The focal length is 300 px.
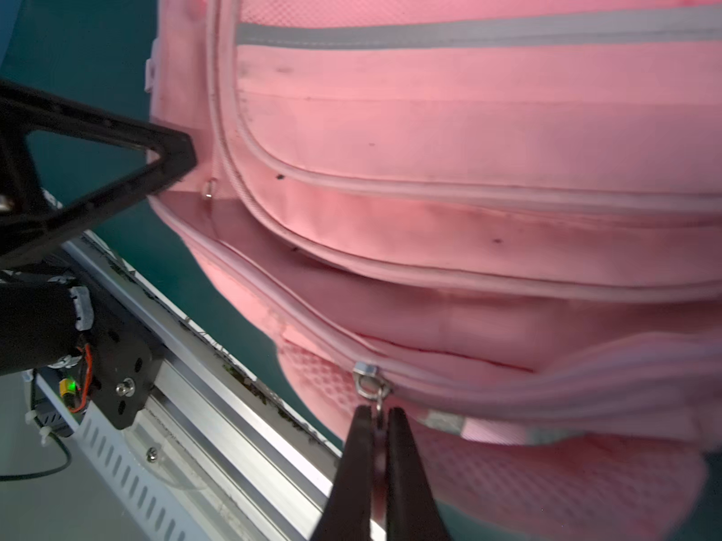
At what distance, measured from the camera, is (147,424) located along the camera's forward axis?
9.36 inches

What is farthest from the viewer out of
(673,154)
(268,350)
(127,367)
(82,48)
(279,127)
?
(82,48)

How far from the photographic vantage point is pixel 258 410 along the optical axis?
207 millimetres

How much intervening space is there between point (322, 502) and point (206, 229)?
0.165m

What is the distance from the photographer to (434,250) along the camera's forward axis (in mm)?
111

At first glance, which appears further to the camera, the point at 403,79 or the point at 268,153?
the point at 268,153

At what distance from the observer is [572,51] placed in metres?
0.089

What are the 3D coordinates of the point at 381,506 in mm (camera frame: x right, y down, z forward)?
(4, 45, 64)

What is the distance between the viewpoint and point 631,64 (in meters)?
0.086

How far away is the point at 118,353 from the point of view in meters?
0.241

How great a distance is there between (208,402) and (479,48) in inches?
9.81

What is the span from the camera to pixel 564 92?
0.299ft

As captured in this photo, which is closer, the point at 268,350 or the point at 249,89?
the point at 249,89

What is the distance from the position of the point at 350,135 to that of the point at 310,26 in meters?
0.043

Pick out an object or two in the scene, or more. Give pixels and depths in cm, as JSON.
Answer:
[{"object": "rail", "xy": [215, 398], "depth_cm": 22.0}]

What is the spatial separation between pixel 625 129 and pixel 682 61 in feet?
0.066

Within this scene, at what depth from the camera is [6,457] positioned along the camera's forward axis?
0.297m

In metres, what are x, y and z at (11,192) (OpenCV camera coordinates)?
(-0.117, -0.024, 0.102)
